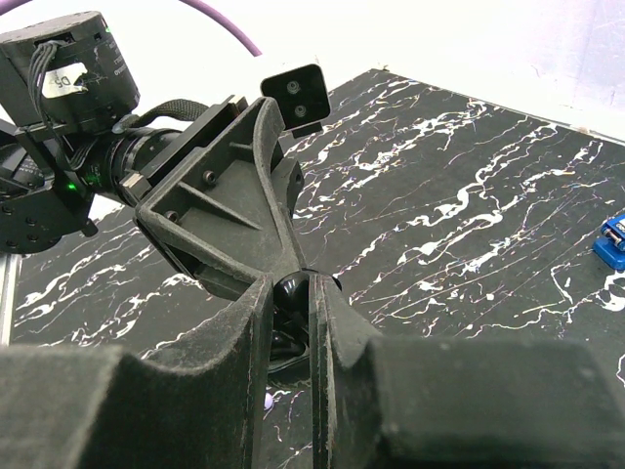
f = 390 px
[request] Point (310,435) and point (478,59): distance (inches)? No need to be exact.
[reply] 22 inches
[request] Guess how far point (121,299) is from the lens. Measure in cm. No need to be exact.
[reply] Maybe 47 centimeters.
